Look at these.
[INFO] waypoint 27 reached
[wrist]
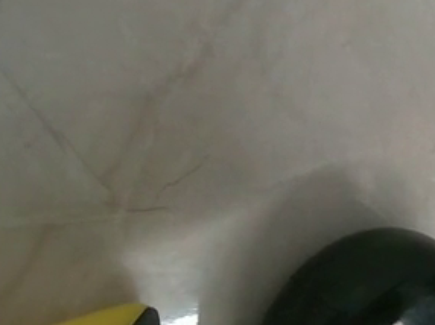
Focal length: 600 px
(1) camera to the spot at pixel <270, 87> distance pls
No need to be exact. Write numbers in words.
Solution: Ninety-nine millimetres
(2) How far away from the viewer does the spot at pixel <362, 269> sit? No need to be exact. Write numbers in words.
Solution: Ninety-nine millimetres
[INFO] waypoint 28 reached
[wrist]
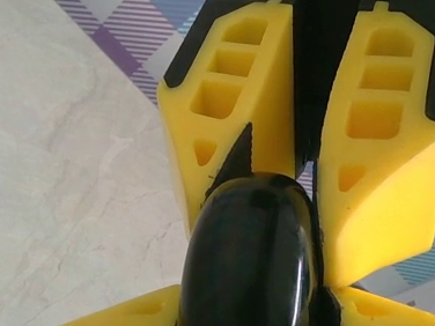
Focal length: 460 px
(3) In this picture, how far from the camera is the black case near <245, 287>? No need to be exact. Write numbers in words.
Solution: Sixty-four millimetres
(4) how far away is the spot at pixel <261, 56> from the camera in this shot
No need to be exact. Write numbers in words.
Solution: One hundred six millimetres
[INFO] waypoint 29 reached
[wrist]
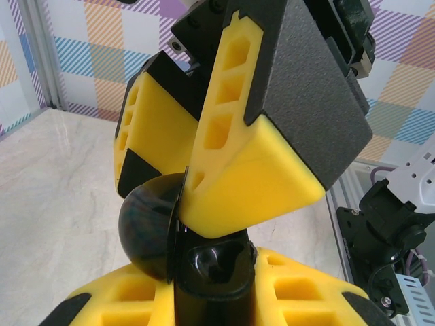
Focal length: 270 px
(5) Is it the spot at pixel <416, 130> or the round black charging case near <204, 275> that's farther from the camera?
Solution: The spot at pixel <416, 130>
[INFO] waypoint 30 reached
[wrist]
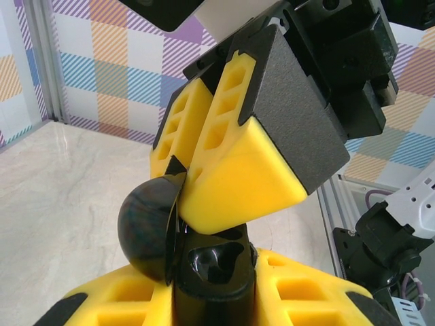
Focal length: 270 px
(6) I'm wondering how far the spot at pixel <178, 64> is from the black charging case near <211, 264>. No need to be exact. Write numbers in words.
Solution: Six hundred thirty-three millimetres
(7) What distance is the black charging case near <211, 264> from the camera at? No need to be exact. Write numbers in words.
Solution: Seventy-three millimetres
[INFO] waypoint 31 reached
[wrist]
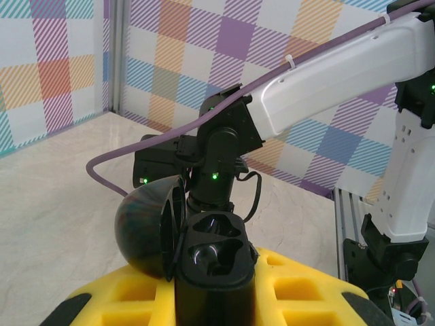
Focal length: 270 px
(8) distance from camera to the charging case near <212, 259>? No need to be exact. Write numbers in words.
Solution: Seventy-three millimetres
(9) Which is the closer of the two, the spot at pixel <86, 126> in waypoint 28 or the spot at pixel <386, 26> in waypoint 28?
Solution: The spot at pixel <386, 26> in waypoint 28
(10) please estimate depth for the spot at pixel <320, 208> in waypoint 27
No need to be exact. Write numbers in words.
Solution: One hundred eleven millimetres
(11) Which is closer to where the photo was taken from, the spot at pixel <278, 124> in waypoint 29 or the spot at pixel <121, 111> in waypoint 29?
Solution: The spot at pixel <278, 124> in waypoint 29
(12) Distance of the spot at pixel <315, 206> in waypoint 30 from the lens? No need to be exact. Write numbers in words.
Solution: Six hundred six millimetres
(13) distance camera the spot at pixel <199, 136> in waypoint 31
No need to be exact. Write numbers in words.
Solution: Three hundred five millimetres
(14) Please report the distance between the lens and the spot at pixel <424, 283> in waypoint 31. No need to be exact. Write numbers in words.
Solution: Five hundred thirty-two millimetres
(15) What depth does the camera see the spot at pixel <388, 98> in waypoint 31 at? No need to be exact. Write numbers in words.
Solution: Six hundred twenty-three millimetres
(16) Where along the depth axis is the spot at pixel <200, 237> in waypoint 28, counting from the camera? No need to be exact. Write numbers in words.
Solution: Seventy-two millimetres
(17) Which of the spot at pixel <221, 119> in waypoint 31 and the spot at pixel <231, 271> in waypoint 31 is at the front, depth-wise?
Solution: The spot at pixel <231, 271> in waypoint 31
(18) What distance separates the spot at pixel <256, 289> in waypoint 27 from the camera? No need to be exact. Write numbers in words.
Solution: One hundred nine millimetres
